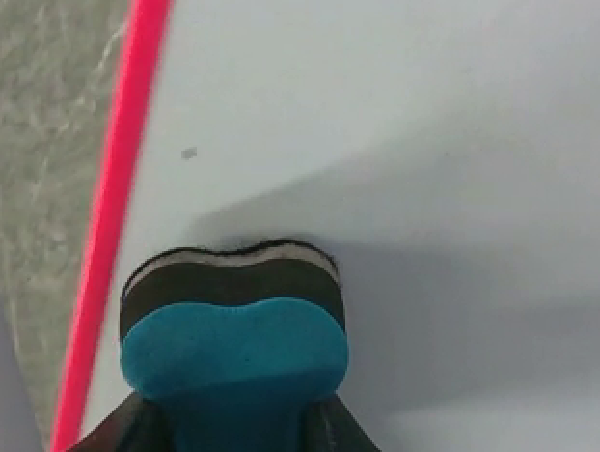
closest to lens, the spot at [27, 319] or the white board at [560, 93]: white board at [560, 93]
closest to lens, the spot at [101, 340] or the blue eraser at [232, 364]: blue eraser at [232, 364]
closest to lens, the spot at [548, 203] or the spot at [29, 354]: spot at [548, 203]
closest to lens, the spot at [12, 194] or the spot at [492, 418]: spot at [492, 418]
